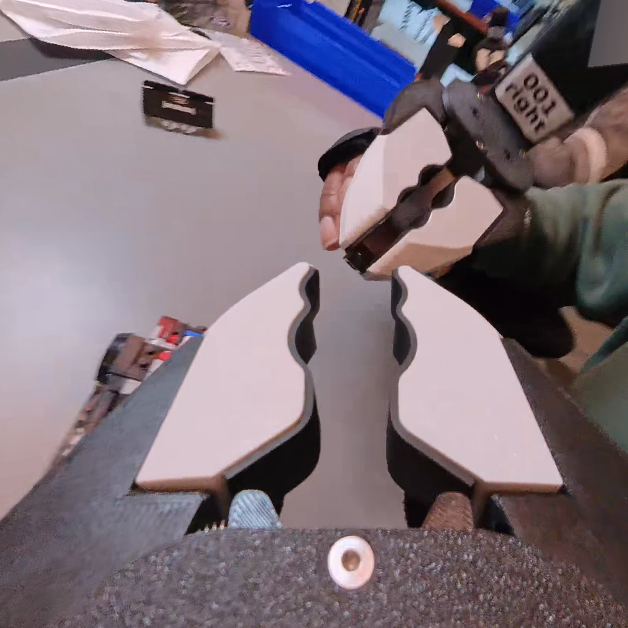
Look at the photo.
### Which would the camera see as farther away: the point at (178, 133) or the lego car seen at (138, 355)?
point at (178, 133)

### What's the distance from my viewpoint to the point at (119, 601)? Use cm.
5.0

### Camera distance of the point at (250, 209)? Use cm.
36.3

### From the camera's viewpoint, is the point at (45, 6) closer in than the point at (375, 259)? Reply YES or NO.
NO

